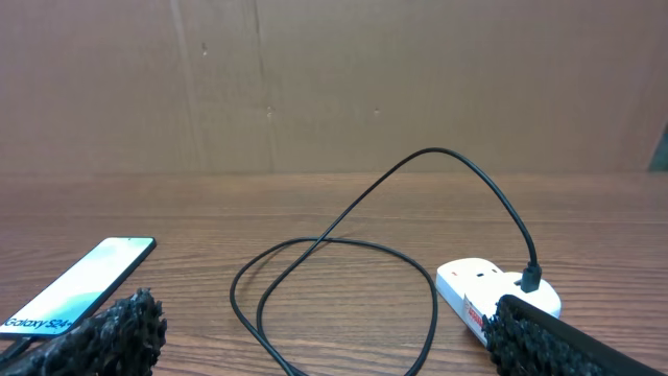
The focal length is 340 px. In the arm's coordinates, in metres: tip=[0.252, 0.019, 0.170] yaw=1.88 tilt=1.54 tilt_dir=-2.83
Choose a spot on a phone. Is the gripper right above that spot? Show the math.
Phone: pixel (77, 292)
Going straight down, the gripper lands: below the picture
Error right in the picture ≈ -0.281 m
Error up in the picture ≈ 0.200 m
Picture right, in the arm's axes = (cos(yaw), sin(yaw)) = (cos(1.88), sin(1.88)) = (-0.304, 0.953)
Picture up, in the arm's axes = (-sin(yaw), cos(yaw)) = (-0.953, -0.304)
Move = error right · picture right + error up · picture up = -0.281 · (-0.304, 0.953) + 0.200 · (-0.953, -0.304) = (-0.105, -0.329) m
New position = tip + move = (0.252, 0.019) + (-0.105, -0.329) = (0.147, -0.310) m
Length of the move = √((-0.105)² + (-0.329)²) = 0.345 m
Lined up (within 0.02 m)? 0.345 ≥ 0.02, so no
